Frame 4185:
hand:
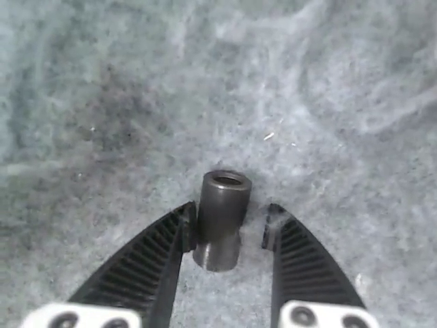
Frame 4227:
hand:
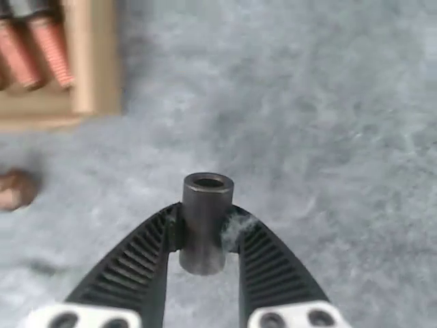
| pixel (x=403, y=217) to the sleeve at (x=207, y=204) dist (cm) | 10.8 |
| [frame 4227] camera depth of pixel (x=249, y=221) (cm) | 11.0 |
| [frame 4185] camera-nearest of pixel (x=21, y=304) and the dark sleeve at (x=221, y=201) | dark sleeve at (x=221, y=201) |
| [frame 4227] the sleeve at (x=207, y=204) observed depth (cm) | 10.8 |
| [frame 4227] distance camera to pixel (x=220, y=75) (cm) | 15.2 |
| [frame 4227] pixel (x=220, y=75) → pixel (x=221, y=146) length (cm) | 3.5 |
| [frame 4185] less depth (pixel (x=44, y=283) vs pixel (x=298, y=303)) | pixel (x=298, y=303) |
